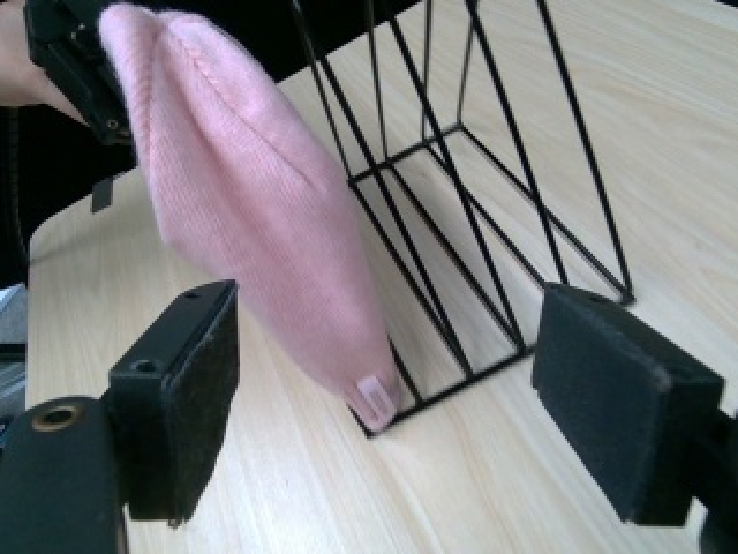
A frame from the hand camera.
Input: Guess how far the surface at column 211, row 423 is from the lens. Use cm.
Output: Approx. 8.3 centimeters
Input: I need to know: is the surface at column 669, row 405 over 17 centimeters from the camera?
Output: No
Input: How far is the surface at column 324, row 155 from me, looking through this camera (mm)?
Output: Approx. 188 millimeters
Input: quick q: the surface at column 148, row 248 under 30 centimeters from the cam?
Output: No
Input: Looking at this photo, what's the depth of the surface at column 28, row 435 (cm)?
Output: Approx. 6.0 centimeters
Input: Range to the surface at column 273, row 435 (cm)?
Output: Approx. 28.8 centimeters
